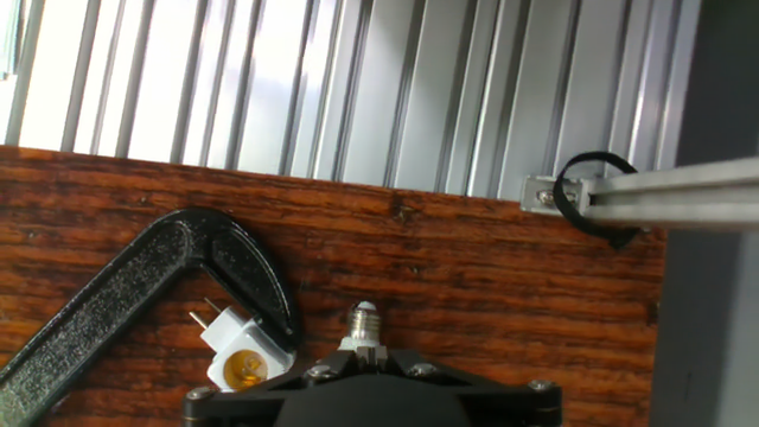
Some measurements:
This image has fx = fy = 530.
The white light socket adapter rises 42 millimetres from the table.
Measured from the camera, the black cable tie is 386 millimetres away.
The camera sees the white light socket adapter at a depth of 368 millimetres.
